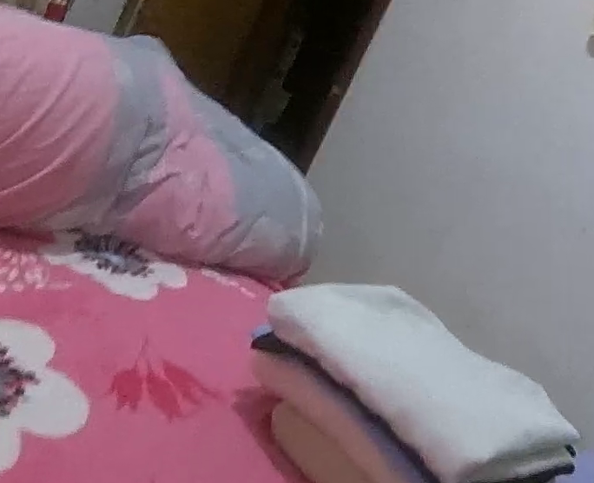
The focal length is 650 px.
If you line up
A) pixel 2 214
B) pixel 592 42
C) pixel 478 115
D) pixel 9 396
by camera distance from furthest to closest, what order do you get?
pixel 478 115 > pixel 592 42 > pixel 2 214 > pixel 9 396

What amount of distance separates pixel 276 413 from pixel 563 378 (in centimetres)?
102.9

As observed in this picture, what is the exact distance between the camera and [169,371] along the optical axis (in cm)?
66.3

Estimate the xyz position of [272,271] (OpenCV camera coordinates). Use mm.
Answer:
(-41, 50, 1091)

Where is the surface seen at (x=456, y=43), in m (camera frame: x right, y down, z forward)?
(0.471, -0.609, 1.865)

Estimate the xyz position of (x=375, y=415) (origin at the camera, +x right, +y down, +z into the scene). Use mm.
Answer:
(69, 150, 549)

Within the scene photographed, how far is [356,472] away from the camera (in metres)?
0.551

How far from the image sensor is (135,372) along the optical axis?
24.60 inches

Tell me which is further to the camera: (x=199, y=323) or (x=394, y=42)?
(x=394, y=42)

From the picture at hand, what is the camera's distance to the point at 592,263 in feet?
4.699

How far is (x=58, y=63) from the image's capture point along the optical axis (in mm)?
711

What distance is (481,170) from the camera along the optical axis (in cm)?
171.7

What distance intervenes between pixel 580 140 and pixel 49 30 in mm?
1269

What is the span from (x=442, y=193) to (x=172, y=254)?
1.034m

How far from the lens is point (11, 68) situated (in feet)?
2.146

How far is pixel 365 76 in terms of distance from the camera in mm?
2128

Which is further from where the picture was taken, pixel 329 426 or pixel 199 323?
pixel 199 323

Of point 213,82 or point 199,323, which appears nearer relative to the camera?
point 199,323

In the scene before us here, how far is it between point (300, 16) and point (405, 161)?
3.399 ft

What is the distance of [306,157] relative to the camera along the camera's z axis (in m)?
2.251

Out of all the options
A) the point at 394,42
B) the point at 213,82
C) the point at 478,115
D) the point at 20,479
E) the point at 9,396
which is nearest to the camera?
the point at 20,479

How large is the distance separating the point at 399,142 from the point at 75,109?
135.9 cm

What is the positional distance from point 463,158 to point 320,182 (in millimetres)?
557
